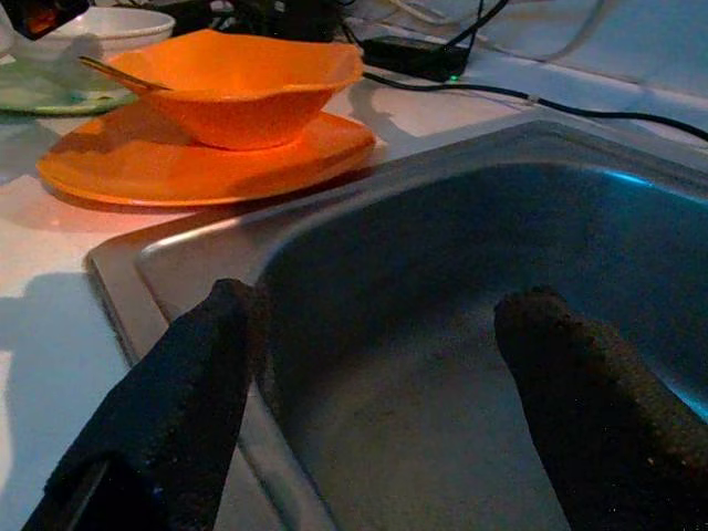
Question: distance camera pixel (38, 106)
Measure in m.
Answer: ~0.403 metres

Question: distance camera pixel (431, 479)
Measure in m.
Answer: ~0.332 metres

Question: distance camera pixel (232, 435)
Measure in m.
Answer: ~0.082 metres

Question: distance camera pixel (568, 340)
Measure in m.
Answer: ~0.078 metres

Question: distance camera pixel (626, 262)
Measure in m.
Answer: ~0.375 metres

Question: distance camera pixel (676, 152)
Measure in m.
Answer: ~0.388 metres

